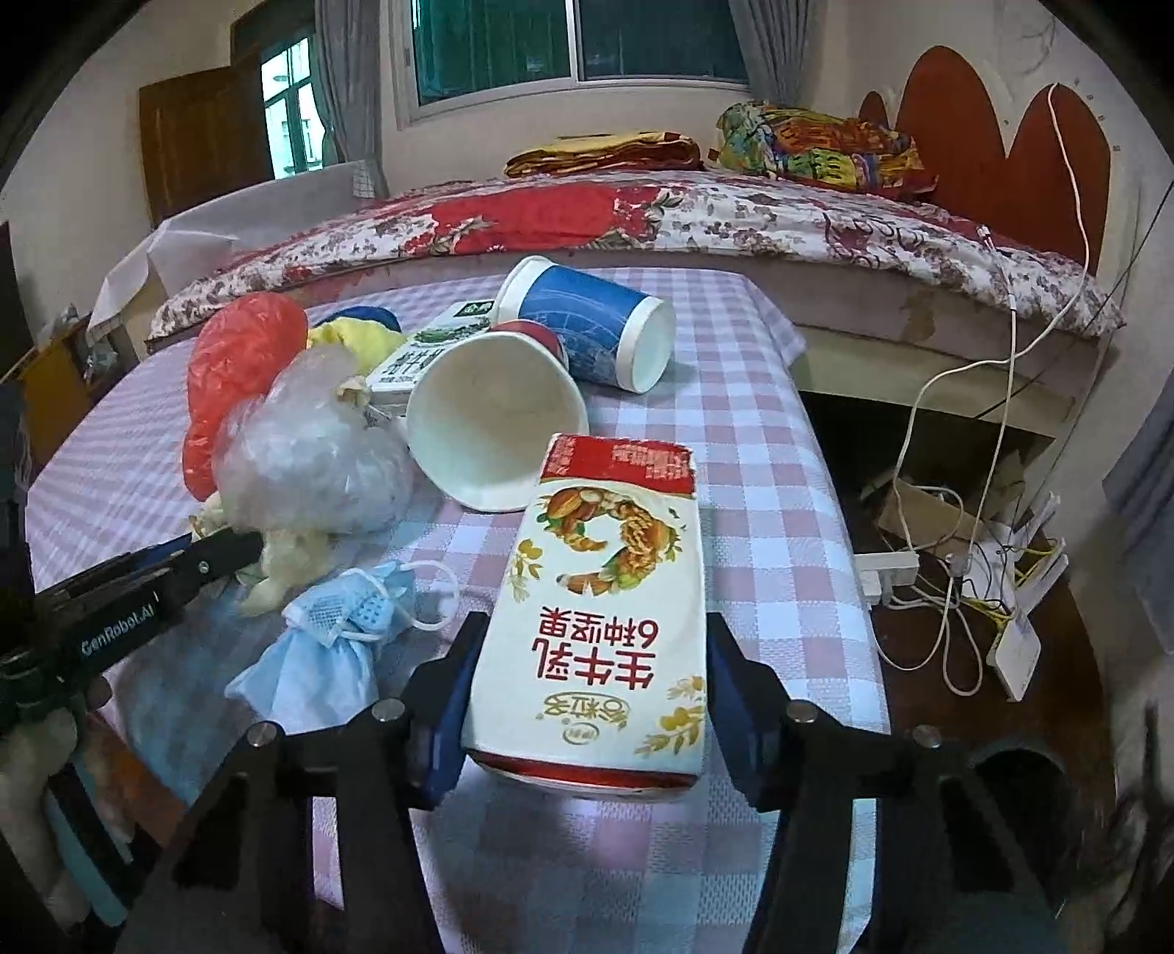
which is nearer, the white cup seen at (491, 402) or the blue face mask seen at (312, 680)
the blue face mask

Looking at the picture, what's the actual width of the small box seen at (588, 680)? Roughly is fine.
2 in

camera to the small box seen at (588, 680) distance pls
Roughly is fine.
4 in

